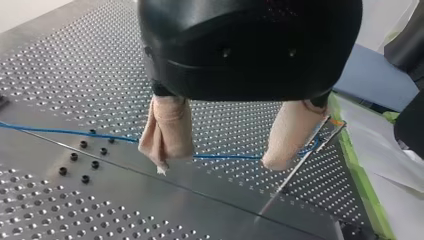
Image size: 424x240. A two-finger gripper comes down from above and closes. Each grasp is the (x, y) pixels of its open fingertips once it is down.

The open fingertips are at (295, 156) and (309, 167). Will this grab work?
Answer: Yes

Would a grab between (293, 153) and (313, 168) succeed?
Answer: Yes

